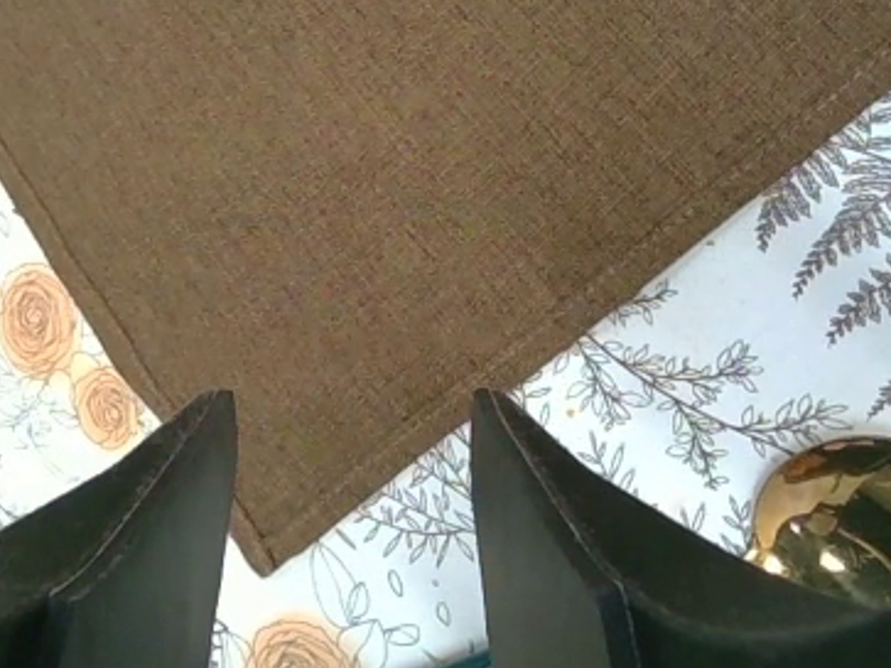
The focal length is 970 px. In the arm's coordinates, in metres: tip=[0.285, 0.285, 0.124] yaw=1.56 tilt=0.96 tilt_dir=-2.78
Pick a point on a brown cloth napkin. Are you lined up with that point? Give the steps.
Brown cloth napkin: pixel (362, 20)
Going straight down, the gripper lands at: (549, 362)
Error right in the image ≈ -0.052 m
Error up in the image ≈ 0.091 m
Image right, in the arm's axes = (cos(yaw), sin(yaw)) = (cos(1.56), sin(1.56)) = (0.011, 1.000)
Image up, in the arm's axes = (-sin(yaw), cos(yaw)) = (-1.000, 0.011)
Move = error right × image right + error up × image up = -0.052 × (0.011, 1.000) + 0.091 × (-1.000, 0.011) = (-0.092, -0.051) m
New position = tip + move = (0.285, 0.285) + (-0.092, -0.051) = (0.193, 0.234) m
Length of the move = √((-0.092)² + (-0.051)²) = 0.105 m
Lined up (within 0.02 m)? 0.105 ≥ 0.02, so no
